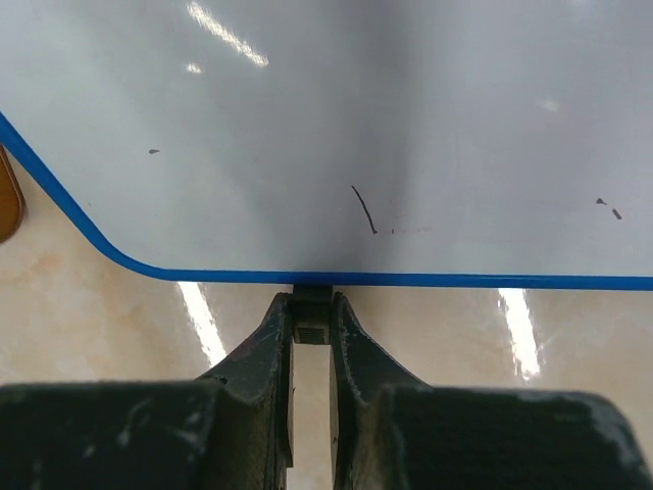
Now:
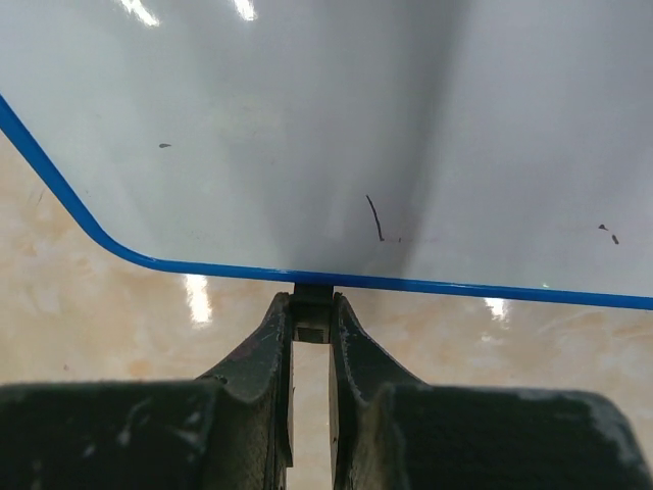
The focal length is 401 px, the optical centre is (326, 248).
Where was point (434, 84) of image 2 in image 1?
out of view
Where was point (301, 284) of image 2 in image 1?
moved
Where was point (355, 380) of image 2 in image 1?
on the gripper
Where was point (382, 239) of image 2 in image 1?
moved
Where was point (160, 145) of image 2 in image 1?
moved
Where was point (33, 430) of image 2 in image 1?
on the gripper
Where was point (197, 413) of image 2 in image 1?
on the gripper
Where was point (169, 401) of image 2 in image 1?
on the gripper
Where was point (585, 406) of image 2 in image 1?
on the gripper
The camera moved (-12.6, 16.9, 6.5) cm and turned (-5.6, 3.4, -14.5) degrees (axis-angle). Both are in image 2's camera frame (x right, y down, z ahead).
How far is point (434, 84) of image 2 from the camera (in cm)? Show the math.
In image 1: out of view, so can't triangulate
Estimated depth ≈ 8.4 cm
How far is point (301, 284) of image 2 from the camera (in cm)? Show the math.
In image 1: it moved, so can't triangulate
Estimated depth ≈ 13.5 cm
